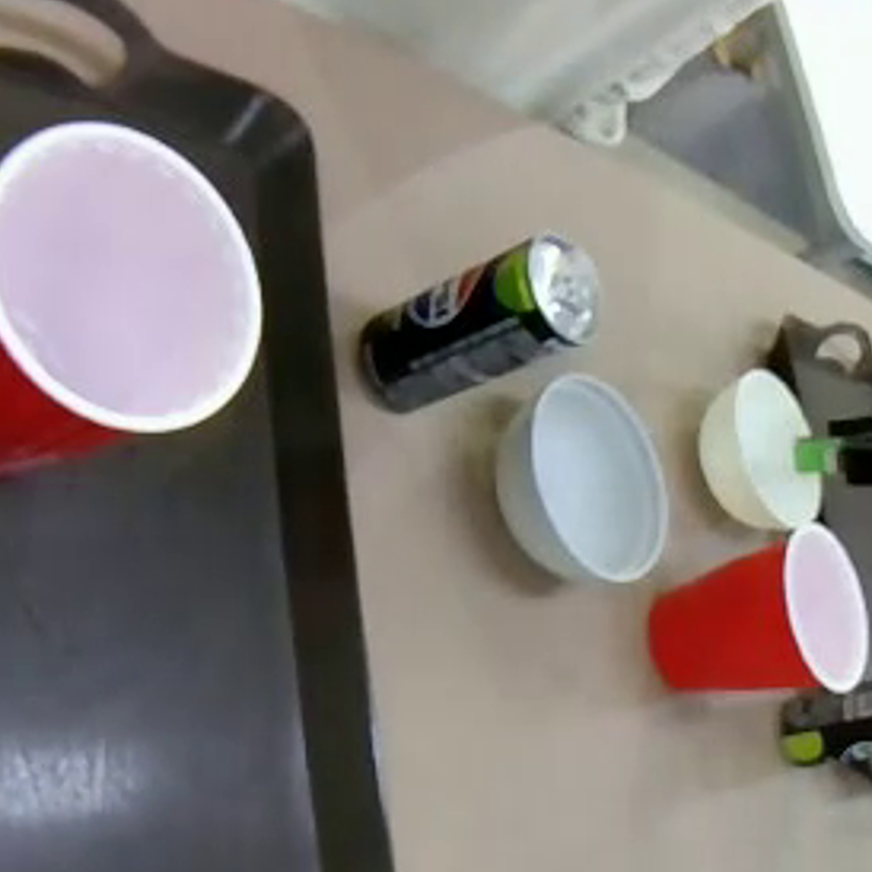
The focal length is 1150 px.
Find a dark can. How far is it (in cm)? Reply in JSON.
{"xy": [517, 310], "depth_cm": 48.1}
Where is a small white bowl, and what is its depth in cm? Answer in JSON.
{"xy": [580, 469], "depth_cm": 63.3}
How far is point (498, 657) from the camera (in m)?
0.575
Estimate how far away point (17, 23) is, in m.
0.400
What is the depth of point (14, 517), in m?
0.375
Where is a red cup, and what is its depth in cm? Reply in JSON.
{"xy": [771, 622], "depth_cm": 62.5}
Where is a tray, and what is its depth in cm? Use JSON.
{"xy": [36, 727], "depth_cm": 36.5}
